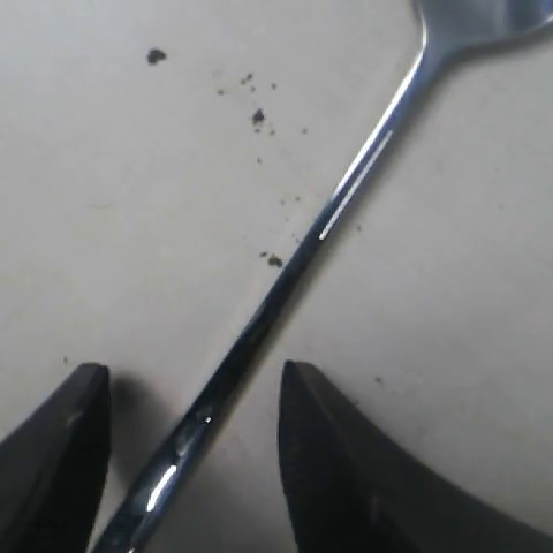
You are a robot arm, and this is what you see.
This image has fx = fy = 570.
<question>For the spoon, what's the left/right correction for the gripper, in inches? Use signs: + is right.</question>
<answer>1.9</answer>
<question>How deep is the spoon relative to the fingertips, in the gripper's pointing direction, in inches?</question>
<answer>0.5</answer>
